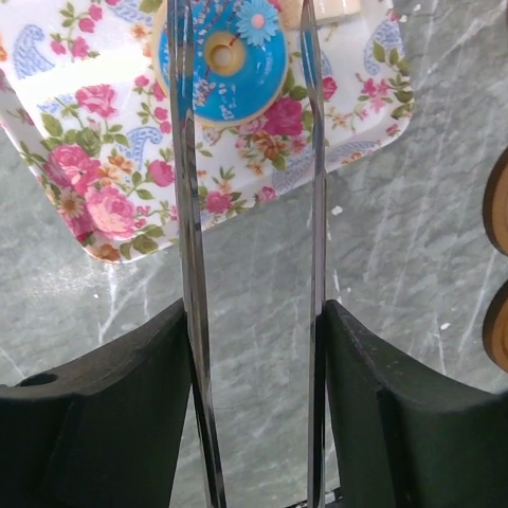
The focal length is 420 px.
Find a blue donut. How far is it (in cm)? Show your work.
Position in the image: (241, 48)
Edges: (194, 62), (287, 60)
Size in pixels = √((287 − 194)² + (62 − 60)²) = 93 px
Physical size ≈ 4.6 cm
Distance from the camera = focal length × physical size ÷ size in pixels = 420 × 4.6 ÷ 93 = 20.8 cm
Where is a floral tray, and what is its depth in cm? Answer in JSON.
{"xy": [65, 74], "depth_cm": 21.2}
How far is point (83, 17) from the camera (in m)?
0.205
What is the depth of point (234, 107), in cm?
20.8
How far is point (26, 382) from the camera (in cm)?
7.7
